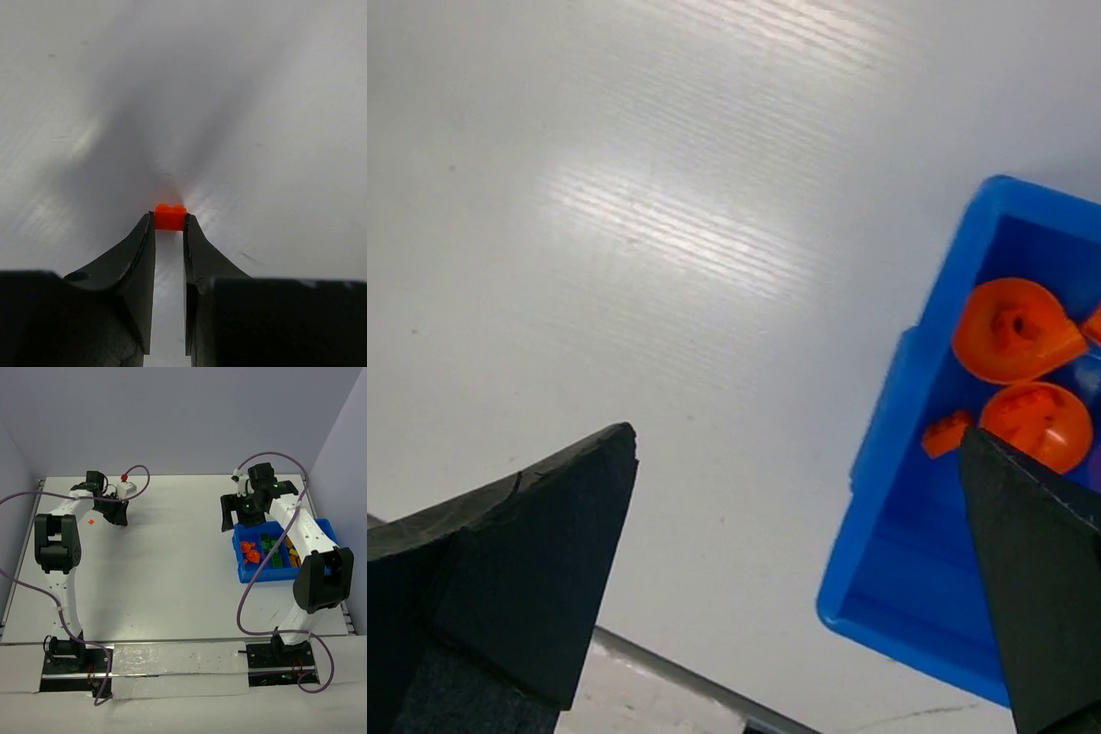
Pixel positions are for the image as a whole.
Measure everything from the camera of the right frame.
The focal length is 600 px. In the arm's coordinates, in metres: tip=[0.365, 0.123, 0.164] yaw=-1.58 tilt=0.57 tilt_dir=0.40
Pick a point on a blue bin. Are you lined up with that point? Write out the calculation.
Blue bin: pixel (904, 605)
Where the gripper would land: (886, 295)
Error right in the image ≈ 0.023 m
Error up in the image ≈ -0.127 m
Image right, in the arm's axes = (cos(yaw), sin(yaw)) = (cos(-1.58), sin(-1.58)) = (-0.009, -1.000)
Image up, in the arm's axes = (-sin(yaw), cos(yaw)) = (1.000, -0.009)
Move = error right × image right + error up × image up = 0.023 × (-0.009, -1.000) + (-0.127) × (1.000, -0.009) = (-0.127, -0.022) m
Target = tip + move = (0.365, 0.123) + (-0.127, -0.022) = (0.238, 0.101) m
Length of the move = √((-0.127)² + (-0.022)²) = 0.129 m
Lined up (within 0.02 m)? 0.129 ≥ 0.02, so no
